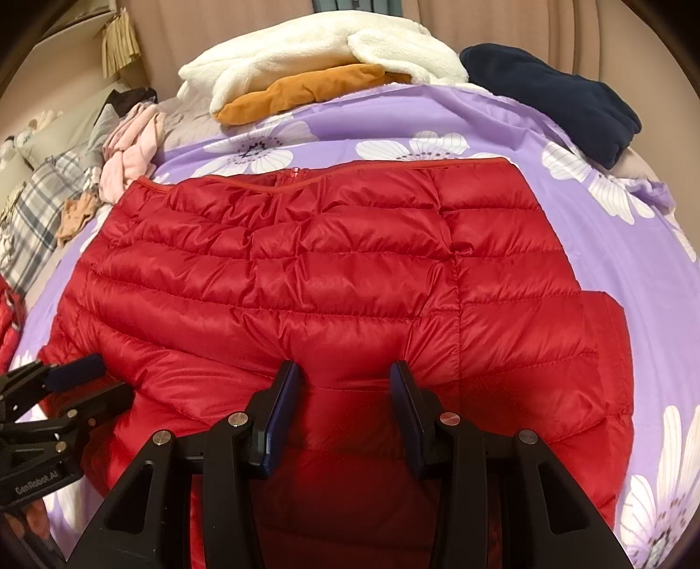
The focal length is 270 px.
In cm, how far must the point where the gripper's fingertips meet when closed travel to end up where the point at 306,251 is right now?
6.5

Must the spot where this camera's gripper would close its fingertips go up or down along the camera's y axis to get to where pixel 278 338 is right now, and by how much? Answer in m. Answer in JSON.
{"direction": "up", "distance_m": 0.020}

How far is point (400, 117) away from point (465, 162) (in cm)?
24.5

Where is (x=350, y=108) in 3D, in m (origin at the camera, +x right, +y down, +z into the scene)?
(0.002, -0.294, 0.338)

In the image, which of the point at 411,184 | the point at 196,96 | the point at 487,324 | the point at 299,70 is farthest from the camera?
the point at 196,96

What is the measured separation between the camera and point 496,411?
94 millimetres

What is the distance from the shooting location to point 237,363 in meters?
0.117

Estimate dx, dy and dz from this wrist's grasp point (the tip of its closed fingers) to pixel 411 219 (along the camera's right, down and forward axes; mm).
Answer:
(32, -80, 7)

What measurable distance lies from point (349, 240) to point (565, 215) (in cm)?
25.4

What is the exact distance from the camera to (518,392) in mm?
95

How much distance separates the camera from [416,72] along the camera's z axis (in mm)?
289

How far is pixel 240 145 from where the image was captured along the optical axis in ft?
1.349

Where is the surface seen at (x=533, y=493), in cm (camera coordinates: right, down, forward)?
(4.7, 4.9, 4.4)

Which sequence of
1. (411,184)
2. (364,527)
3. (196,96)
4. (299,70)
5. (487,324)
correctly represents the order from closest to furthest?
1. (364,527)
2. (487,324)
3. (411,184)
4. (299,70)
5. (196,96)

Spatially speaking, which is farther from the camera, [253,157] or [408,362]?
[253,157]

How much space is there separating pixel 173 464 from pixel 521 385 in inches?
5.21

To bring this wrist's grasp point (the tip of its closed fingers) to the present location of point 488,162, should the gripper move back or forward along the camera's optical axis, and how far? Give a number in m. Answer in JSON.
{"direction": "forward", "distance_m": 0.029}

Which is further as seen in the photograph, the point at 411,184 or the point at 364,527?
the point at 411,184

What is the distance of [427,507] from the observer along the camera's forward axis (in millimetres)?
79

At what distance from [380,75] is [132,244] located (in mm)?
405

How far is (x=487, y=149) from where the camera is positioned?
1.016ft

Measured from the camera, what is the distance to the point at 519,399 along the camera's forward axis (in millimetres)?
93

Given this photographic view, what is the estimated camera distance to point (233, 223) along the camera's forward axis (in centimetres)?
15.0

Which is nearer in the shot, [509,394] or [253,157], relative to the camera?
[509,394]

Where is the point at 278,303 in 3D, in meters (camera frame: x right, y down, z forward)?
(-0.032, 0.002, 0.121)

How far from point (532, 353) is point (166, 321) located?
17.8 cm

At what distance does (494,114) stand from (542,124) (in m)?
0.082
